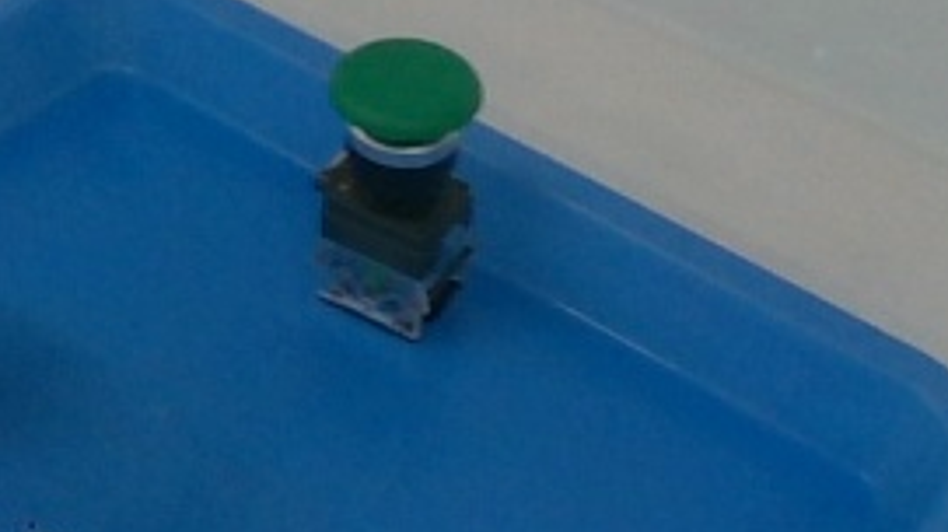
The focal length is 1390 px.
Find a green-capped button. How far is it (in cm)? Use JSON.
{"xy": [407, 92], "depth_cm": 34.8}
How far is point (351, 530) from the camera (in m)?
0.346
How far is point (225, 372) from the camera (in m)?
0.375
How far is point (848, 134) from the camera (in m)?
0.492
